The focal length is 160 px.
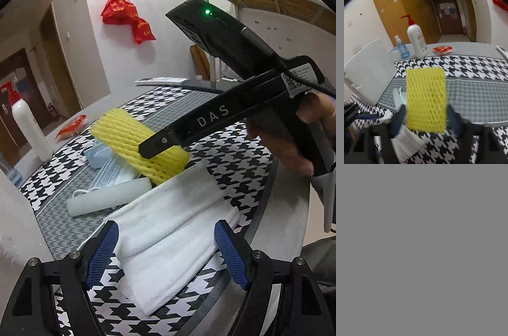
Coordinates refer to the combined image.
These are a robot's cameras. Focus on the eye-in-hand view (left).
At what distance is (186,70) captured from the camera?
6.182 feet

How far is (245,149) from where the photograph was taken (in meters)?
0.21

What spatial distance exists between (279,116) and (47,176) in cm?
33.7

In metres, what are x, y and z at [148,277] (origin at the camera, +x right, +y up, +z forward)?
(-0.015, -0.086, 0.103)

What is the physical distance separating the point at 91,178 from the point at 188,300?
19.3cm

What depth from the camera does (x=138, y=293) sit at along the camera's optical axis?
0.311 ft

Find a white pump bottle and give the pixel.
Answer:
[29, 124]

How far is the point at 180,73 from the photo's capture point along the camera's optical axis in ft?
5.92

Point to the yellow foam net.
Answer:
[124, 133]

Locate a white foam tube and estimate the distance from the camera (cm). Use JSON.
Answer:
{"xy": [111, 196], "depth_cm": 16.0}

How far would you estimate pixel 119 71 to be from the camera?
1188 mm

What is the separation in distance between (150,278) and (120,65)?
4.980 ft

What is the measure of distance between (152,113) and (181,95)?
0.12 m

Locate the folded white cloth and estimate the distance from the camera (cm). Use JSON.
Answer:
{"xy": [172, 228], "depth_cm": 12.9}

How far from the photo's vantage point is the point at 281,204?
0.456 ft

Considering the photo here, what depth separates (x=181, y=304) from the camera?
9.1cm

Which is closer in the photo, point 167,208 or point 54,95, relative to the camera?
point 167,208

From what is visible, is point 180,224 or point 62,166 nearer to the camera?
point 180,224

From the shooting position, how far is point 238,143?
217 mm

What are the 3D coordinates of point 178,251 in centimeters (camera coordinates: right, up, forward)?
(0.9, -6.8, 11.7)

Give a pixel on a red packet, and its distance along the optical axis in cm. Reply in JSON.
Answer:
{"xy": [72, 128], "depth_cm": 30.5}

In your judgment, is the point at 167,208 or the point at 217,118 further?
the point at 167,208

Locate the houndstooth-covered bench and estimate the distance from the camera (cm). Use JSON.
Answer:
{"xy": [240, 160], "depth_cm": 19.3}
